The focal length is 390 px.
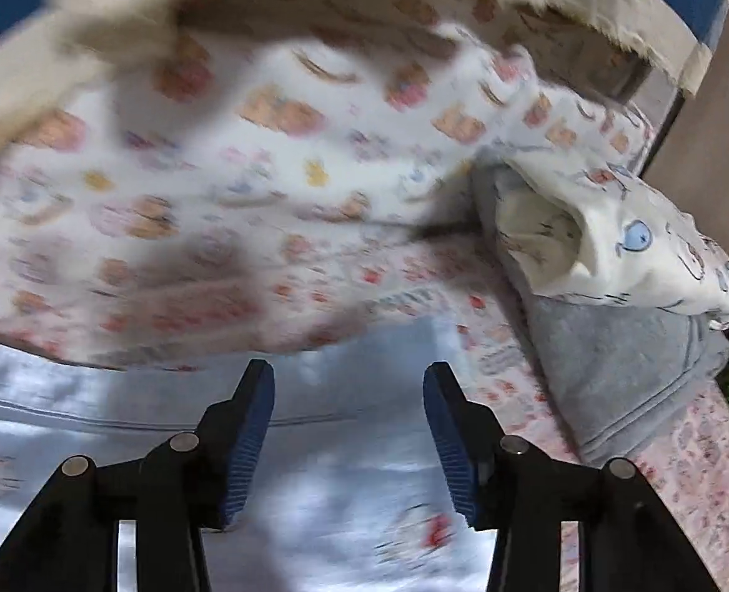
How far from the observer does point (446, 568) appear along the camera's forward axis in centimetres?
14.1

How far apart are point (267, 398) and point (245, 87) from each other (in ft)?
0.50

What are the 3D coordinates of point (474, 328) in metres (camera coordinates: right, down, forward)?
(0.077, 0.023, 0.260)

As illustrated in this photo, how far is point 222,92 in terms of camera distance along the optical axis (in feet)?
0.53

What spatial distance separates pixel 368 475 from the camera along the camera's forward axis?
0.522ft

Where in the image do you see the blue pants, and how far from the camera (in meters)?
(316, 489), 0.153 meters

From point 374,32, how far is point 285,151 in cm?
8.9

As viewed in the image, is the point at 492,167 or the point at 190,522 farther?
the point at 492,167

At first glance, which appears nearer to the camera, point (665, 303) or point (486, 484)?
point (486, 484)

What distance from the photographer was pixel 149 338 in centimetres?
19.4

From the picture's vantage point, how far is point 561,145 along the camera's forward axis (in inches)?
11.70

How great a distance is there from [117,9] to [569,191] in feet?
0.65

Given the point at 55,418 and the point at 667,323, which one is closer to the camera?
the point at 55,418

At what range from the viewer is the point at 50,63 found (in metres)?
0.10

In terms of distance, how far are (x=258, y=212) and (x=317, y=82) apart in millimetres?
89

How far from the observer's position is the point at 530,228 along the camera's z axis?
21.2 centimetres

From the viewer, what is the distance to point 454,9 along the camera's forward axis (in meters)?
0.28

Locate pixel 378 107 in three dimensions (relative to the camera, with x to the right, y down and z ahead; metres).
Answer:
(0.010, -0.113, 0.211)
